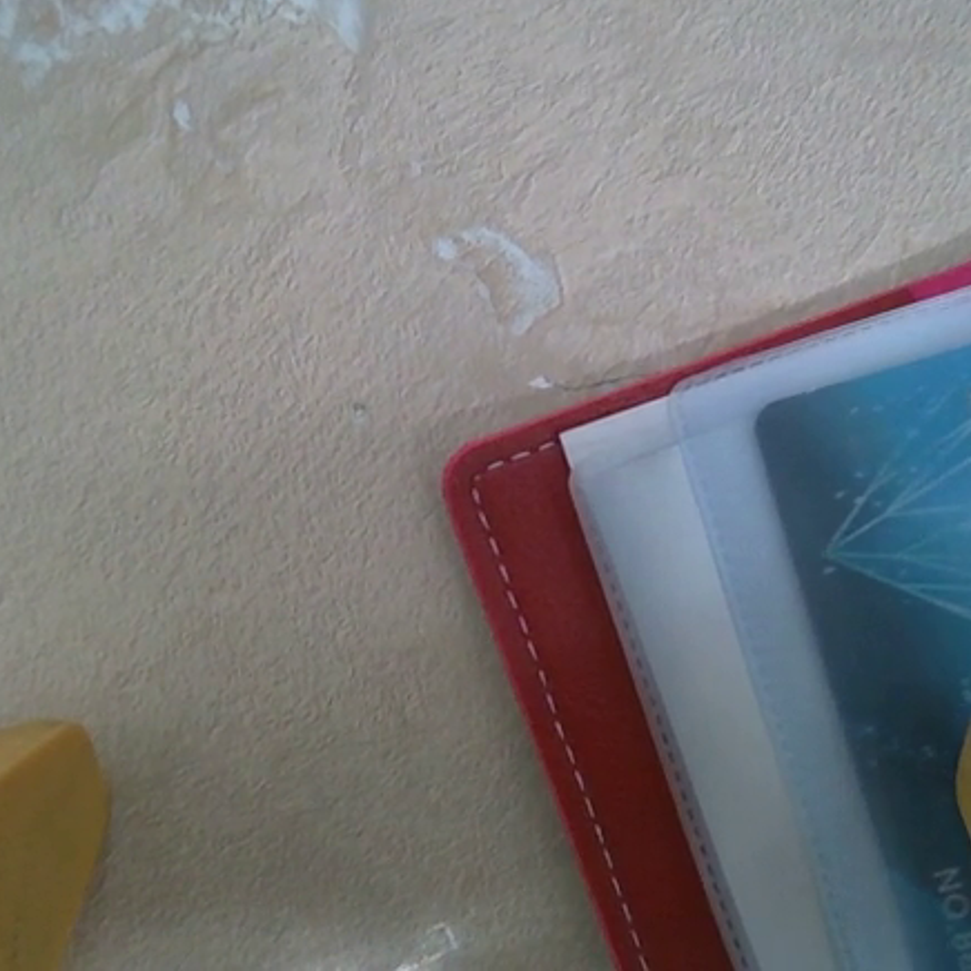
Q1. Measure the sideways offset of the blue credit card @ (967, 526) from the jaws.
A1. right 5 cm

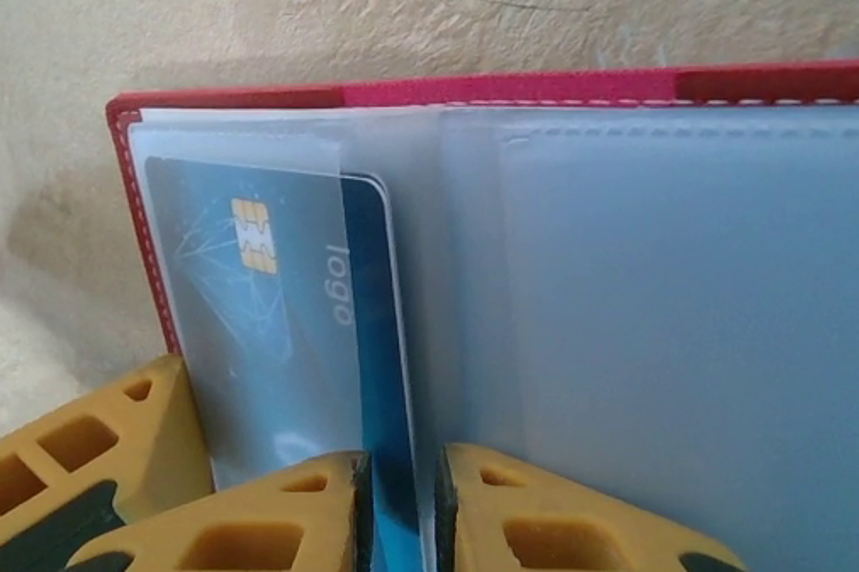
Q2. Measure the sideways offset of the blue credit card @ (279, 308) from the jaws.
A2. left 2 cm

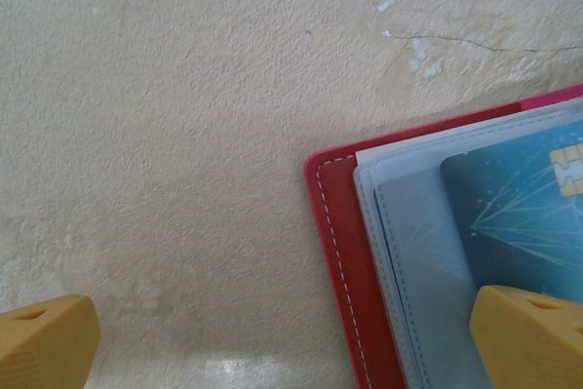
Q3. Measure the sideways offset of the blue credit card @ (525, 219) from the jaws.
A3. right 6 cm

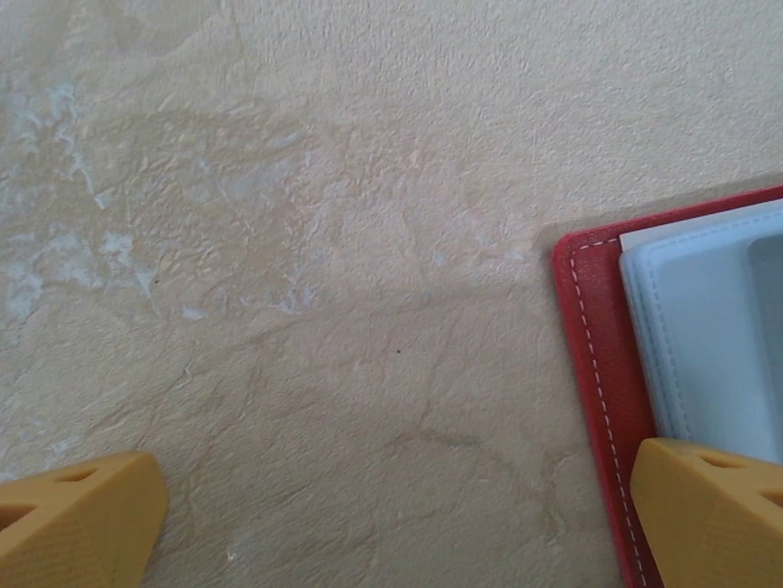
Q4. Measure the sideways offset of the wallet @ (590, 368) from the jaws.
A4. right 4 cm

